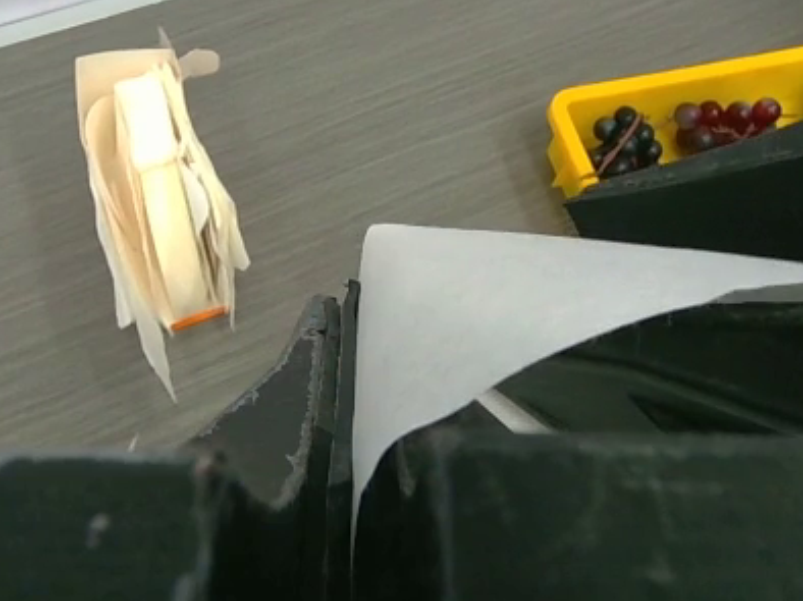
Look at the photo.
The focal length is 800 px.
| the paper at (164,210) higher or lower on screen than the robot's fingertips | higher |
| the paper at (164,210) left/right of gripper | left |
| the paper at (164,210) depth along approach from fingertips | 22.2 centimeters |
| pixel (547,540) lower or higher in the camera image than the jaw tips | lower |
